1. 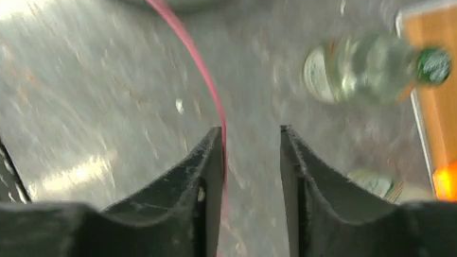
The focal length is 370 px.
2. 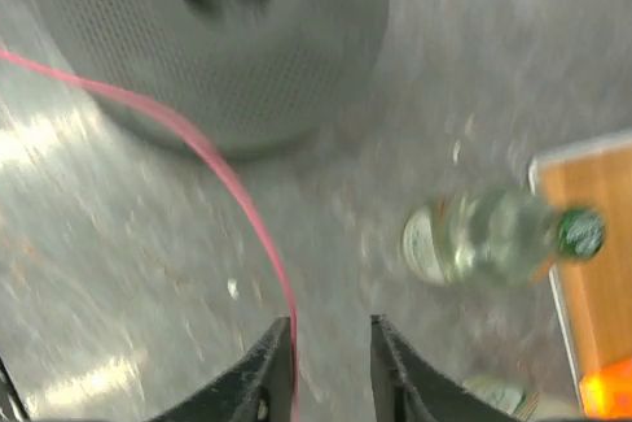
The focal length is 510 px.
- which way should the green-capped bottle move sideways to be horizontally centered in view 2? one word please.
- Left.
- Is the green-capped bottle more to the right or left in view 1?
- Right.
